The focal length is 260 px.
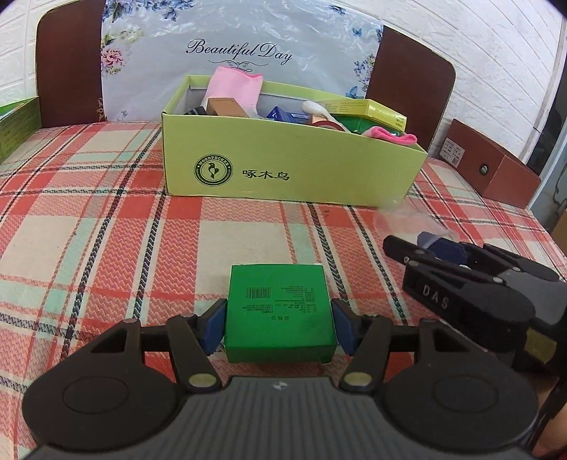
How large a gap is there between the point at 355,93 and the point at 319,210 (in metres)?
0.304

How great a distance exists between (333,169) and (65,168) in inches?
13.29

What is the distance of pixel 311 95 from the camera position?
1.127 feet

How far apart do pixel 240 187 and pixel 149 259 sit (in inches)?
4.52

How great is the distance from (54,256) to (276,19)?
448 millimetres

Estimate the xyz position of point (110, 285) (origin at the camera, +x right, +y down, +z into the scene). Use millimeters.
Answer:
(-129, 36, 168)

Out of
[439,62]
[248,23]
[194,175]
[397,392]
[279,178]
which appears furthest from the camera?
[439,62]

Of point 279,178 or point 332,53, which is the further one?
point 332,53

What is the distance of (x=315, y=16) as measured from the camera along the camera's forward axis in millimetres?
321

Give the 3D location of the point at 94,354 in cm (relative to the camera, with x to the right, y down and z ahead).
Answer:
(-5.7, 3.6, 6.0)

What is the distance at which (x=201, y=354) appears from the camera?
0.072 metres

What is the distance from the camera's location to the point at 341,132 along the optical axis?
0.229 metres

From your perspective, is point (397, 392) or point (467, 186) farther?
point (467, 186)

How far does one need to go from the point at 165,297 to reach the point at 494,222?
21.69 inches

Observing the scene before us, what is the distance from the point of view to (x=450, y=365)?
0.057 m

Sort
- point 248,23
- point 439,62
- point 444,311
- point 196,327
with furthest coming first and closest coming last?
1. point 439,62
2. point 248,23
3. point 444,311
4. point 196,327

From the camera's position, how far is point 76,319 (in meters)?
0.140

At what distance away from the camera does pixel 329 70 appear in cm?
39.5

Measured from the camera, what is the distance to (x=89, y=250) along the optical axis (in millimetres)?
184

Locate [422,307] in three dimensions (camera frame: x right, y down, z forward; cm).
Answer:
(13.2, 6.3, 21.1)

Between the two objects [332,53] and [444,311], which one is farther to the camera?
[332,53]

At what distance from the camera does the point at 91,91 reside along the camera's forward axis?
0.331 meters

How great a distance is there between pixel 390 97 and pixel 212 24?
36.3 centimetres
